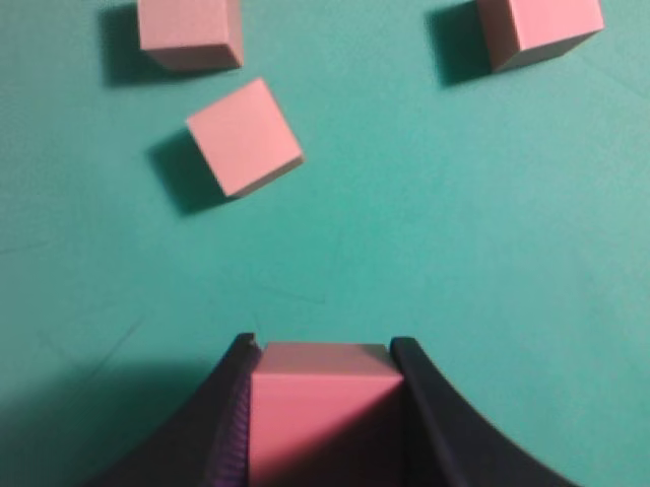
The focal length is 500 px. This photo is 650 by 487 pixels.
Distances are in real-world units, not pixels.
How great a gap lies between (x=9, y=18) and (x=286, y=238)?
142mm

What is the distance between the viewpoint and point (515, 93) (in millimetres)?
203

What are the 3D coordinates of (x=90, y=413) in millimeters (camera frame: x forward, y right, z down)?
(205, -97, 77)

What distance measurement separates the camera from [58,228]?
0.203 meters

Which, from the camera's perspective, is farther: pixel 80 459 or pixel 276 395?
pixel 80 459

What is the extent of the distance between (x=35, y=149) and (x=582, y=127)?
0.725 feet

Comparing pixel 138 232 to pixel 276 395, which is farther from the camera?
pixel 138 232

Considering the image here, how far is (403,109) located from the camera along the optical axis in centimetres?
20.3

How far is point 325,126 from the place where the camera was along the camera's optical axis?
20.3 cm

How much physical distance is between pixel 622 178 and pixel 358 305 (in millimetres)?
119

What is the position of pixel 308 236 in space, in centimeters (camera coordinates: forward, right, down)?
(20.4, -0.8, 0.5)

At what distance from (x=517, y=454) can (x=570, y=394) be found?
0.505 feet

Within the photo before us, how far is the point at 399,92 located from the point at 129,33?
4.37 inches

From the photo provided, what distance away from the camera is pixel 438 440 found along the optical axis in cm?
7.9

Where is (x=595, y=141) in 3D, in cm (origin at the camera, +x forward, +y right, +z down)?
(20.4, 10.9, -3.4)

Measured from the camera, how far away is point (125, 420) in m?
0.206

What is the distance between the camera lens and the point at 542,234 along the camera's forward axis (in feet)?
0.671

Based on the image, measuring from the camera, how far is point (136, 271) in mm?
204

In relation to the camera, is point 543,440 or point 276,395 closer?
point 276,395

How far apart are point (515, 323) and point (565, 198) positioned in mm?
55

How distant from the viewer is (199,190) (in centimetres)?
20.3
